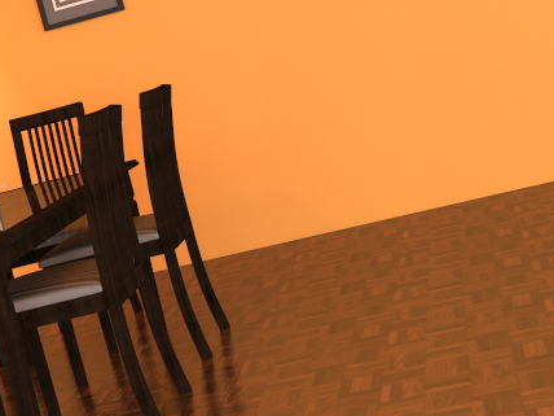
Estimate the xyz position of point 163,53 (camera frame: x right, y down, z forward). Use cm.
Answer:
(-47, -64, 474)

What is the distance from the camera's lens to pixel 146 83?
15.7ft

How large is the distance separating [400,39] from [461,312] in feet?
5.55

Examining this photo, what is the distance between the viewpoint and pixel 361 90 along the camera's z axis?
15.3 feet

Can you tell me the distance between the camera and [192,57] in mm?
4727

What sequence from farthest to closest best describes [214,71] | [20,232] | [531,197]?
[214,71], [531,197], [20,232]

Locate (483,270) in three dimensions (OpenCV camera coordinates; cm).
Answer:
(63, 19, 358)

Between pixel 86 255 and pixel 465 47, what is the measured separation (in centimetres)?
193

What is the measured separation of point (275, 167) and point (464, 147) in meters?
0.77

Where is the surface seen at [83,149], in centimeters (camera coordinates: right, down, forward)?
(-47, -14, 276)

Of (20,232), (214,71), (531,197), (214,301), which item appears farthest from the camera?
(214,71)

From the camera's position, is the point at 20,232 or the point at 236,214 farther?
the point at 236,214

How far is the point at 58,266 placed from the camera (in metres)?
3.08

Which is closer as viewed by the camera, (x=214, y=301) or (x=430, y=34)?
(x=214, y=301)

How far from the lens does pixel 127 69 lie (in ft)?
15.7

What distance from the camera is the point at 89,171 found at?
277 cm

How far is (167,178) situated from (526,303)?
1.12 m

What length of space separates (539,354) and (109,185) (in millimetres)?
1119

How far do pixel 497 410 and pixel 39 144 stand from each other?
226 cm

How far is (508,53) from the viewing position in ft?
14.9

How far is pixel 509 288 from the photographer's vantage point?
3.32 m

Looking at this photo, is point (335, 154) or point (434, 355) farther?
point (335, 154)

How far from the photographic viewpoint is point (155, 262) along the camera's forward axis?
4.92 meters
